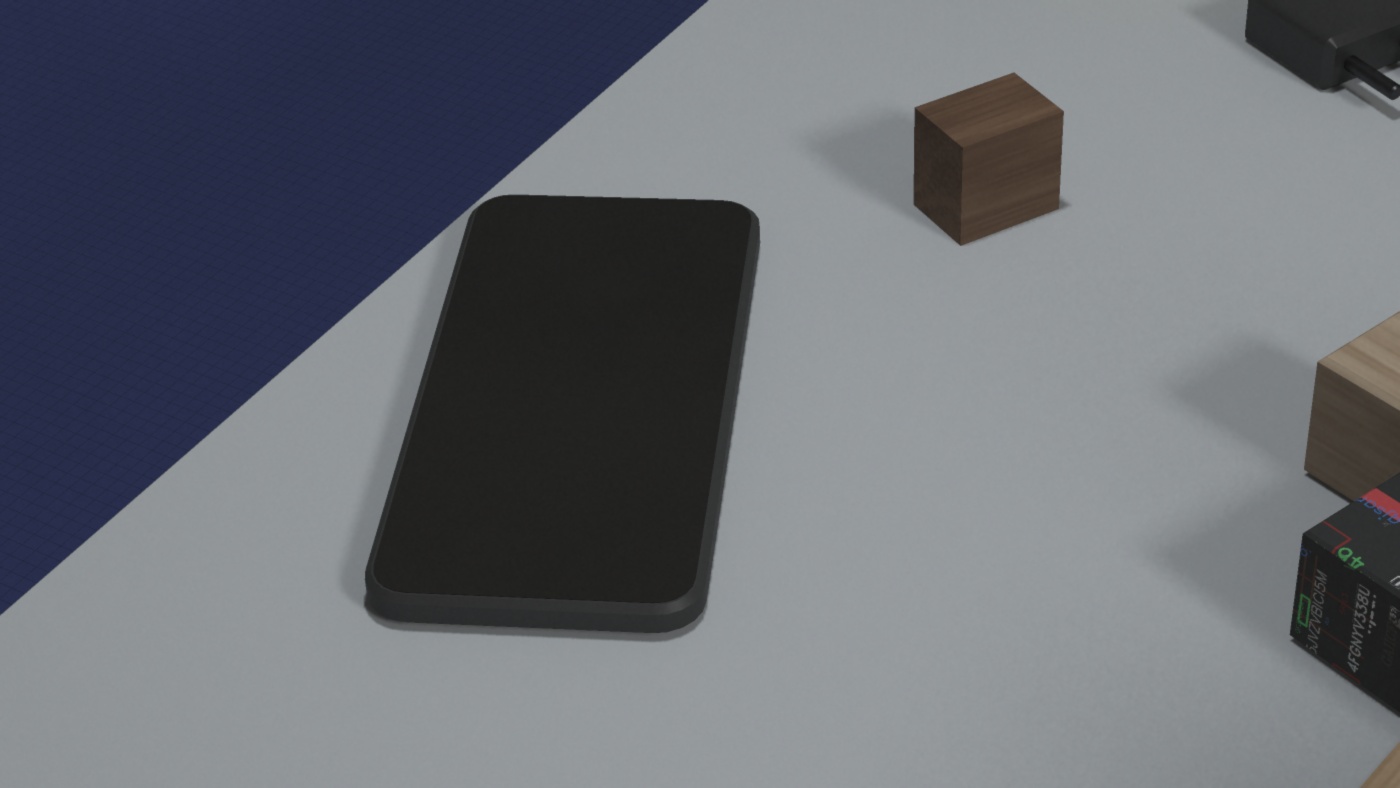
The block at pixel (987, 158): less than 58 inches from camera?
Yes.
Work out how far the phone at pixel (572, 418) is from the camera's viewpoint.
Estimated at 24.4 inches.
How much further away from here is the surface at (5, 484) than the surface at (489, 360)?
That's about 50.7 inches.
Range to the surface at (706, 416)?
It's roughly 24.4 inches from the lens.
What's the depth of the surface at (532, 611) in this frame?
Roughly 22.6 inches from the viewpoint.
